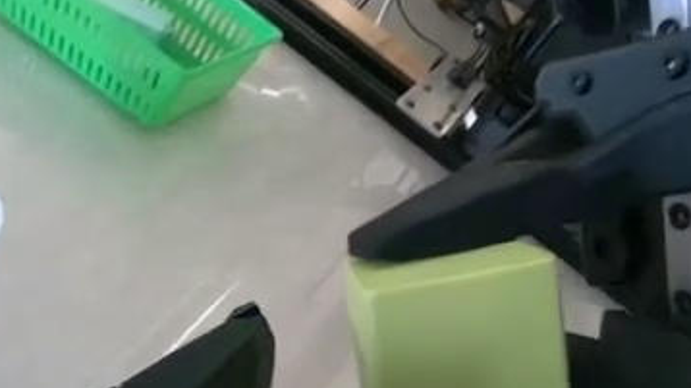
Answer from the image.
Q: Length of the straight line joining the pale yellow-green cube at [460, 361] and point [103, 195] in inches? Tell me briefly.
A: Around 11.0 inches, point to point.
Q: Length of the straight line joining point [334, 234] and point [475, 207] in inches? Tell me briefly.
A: Around 11.8 inches, point to point.
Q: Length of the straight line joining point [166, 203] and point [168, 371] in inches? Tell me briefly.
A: Around 11.1 inches, point to point.
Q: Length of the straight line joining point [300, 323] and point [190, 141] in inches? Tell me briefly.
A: Around 5.5 inches, point to point.
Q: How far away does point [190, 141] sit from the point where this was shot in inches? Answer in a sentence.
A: It's 15.7 inches away.
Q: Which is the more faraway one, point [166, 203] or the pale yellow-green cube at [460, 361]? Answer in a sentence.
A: It's point [166, 203].
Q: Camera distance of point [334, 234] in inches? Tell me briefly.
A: Depth: 15.9 inches.
